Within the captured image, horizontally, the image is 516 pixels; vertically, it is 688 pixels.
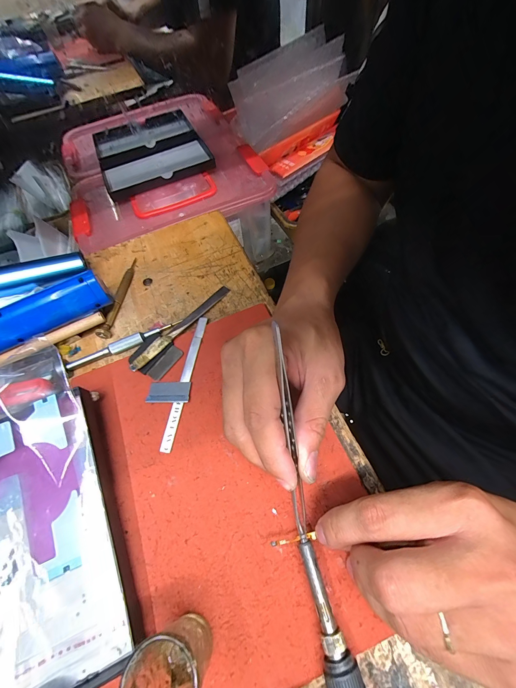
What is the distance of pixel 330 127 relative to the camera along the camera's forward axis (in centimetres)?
51.0

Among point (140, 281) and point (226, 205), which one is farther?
point (226, 205)

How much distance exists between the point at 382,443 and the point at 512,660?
0.249 meters

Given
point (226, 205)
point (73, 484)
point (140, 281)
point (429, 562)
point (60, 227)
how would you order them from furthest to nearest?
point (60, 227), point (226, 205), point (140, 281), point (73, 484), point (429, 562)

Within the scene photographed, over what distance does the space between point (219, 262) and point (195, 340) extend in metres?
0.108

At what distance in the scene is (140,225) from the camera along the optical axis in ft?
1.356

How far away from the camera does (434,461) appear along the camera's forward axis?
1.090 ft

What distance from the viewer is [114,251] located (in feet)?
1.136

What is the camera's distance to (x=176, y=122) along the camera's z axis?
51.0 cm

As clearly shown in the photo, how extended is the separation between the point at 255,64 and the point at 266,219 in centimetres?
24.7

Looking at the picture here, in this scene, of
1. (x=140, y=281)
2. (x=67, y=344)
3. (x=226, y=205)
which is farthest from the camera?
(x=226, y=205)

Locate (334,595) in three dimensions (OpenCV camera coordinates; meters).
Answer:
(0.047, 0.154, 0.174)

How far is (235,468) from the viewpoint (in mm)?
214

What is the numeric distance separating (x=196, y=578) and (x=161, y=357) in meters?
0.168

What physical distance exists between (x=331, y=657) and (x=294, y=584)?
3.5cm

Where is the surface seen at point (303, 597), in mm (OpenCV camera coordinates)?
(28, 156, 174)

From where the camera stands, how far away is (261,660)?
162 mm

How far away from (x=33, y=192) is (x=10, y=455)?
0.516 metres

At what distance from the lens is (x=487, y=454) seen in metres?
0.315

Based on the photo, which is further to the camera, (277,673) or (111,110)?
(111,110)

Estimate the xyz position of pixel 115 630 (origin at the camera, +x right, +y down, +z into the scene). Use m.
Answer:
(-0.083, 0.168, 0.166)

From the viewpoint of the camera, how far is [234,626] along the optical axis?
17.0 centimetres

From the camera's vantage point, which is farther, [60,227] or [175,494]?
[60,227]
